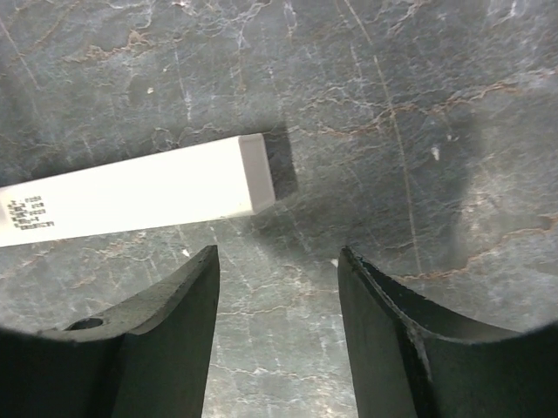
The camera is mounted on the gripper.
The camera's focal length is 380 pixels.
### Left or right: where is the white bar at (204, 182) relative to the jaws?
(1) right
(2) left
(2) left

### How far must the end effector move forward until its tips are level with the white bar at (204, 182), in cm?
1.3 cm.

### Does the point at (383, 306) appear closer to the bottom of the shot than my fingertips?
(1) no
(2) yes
(2) yes

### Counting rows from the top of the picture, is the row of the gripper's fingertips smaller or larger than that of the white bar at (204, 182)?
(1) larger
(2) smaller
(1) larger

